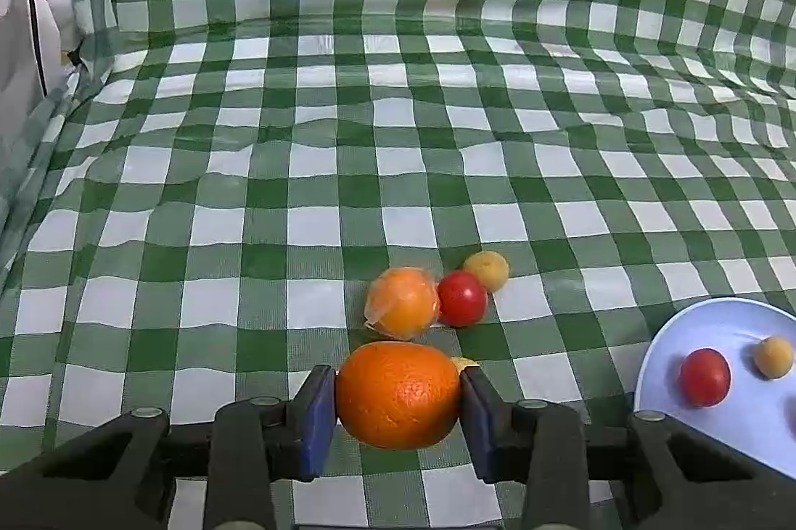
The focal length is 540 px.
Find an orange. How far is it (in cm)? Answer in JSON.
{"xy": [398, 394], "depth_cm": 13.2}
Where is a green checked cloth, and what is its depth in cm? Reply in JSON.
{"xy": [631, 30], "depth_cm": 54.0}
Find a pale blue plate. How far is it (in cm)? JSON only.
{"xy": [756, 420], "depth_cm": 26.5}
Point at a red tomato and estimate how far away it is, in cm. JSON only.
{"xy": [704, 374], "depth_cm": 26.1}
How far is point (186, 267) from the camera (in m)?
0.300
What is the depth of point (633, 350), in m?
0.300
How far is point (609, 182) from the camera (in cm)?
39.4
